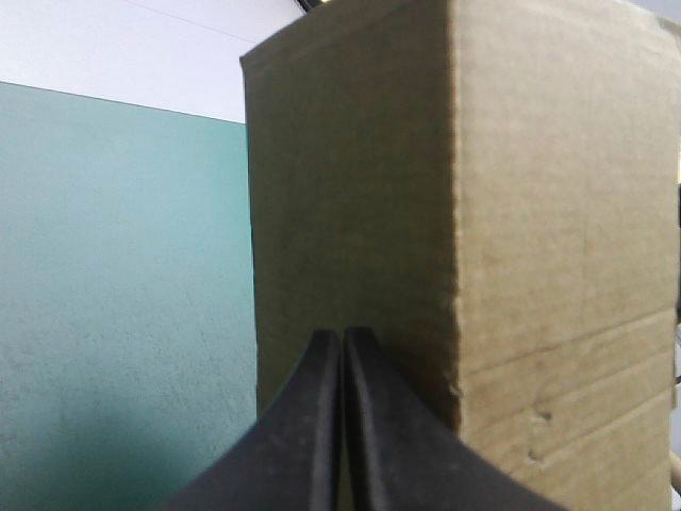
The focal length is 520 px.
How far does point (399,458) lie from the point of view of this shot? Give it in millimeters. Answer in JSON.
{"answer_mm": 69}
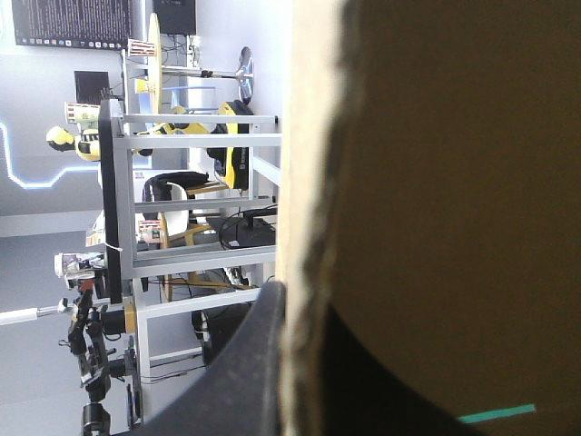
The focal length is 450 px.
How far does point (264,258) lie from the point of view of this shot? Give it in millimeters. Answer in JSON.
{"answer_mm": 2122}
